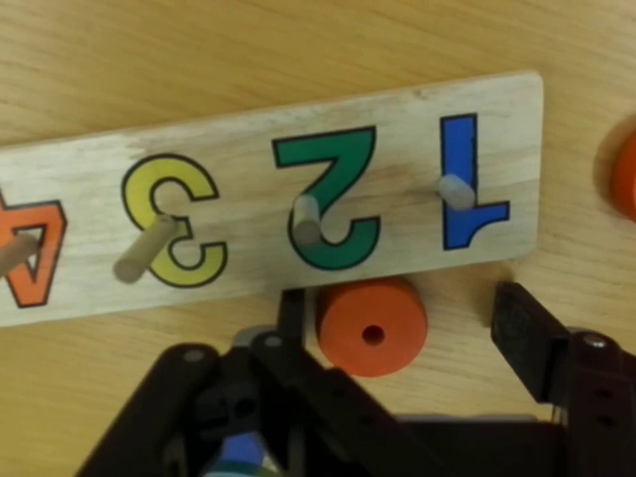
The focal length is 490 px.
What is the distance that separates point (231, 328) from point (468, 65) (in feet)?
0.368

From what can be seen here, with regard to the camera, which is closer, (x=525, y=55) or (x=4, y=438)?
(x=525, y=55)

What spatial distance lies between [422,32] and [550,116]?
0.045m

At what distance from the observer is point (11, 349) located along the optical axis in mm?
172

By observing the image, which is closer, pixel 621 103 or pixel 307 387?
pixel 307 387

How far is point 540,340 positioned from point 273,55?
10.6 cm

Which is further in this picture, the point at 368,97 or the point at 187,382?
the point at 368,97

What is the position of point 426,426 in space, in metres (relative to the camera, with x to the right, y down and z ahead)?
(0.021, 0.036, 0.093)

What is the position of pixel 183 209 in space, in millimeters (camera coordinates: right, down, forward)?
(-39, -8, 142)

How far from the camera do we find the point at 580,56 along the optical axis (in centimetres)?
13.4

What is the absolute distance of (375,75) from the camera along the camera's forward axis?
135 mm

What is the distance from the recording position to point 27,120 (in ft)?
0.456

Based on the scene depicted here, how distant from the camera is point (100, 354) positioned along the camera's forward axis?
17.3cm

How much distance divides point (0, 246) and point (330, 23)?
109 millimetres

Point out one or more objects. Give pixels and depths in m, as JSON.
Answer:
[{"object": "wooden number board", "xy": [249, 199], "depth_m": 0.141}]

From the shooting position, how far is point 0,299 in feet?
0.495

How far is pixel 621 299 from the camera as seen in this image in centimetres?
16.6

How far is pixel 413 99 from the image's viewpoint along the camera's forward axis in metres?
0.131
